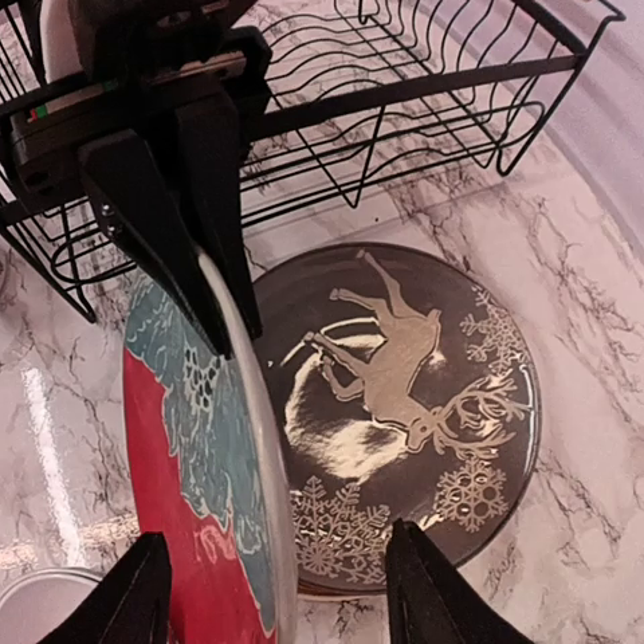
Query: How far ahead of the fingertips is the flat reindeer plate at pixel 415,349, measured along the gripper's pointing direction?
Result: 0.177 meters
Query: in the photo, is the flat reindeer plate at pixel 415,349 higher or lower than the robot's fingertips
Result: Higher
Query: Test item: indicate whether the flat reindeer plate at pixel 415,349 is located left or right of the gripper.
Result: Right
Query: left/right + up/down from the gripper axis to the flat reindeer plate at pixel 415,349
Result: Right 0.089 meters; down 0.053 meters
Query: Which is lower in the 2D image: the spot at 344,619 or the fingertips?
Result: The spot at 344,619
